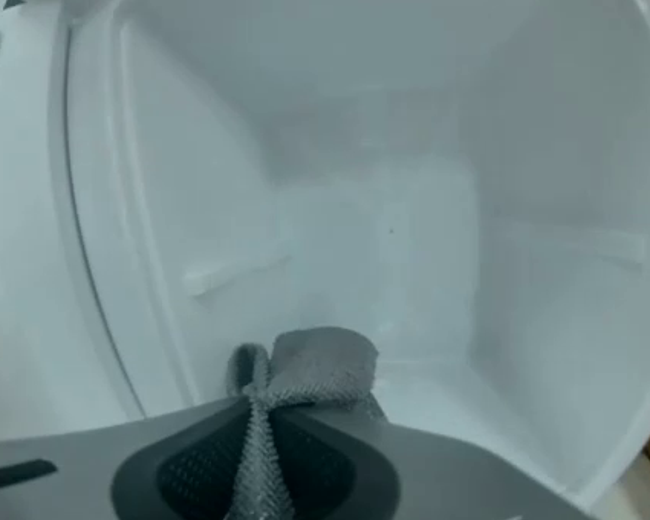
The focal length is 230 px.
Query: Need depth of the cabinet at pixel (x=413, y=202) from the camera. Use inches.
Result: 8.2 inches
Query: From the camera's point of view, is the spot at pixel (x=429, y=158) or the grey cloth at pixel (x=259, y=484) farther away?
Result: The spot at pixel (x=429, y=158)
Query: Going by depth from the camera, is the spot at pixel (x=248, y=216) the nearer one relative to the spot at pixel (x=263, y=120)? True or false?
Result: True
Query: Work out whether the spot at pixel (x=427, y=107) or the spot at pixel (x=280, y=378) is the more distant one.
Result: The spot at pixel (x=427, y=107)
